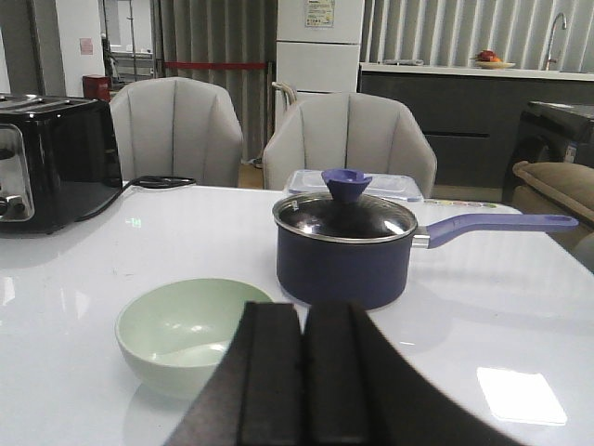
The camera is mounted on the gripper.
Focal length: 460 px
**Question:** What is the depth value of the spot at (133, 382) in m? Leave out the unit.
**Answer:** 0.396

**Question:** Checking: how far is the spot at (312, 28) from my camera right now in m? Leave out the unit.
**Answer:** 3.345

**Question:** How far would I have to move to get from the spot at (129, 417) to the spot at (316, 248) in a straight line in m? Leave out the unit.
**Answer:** 0.234

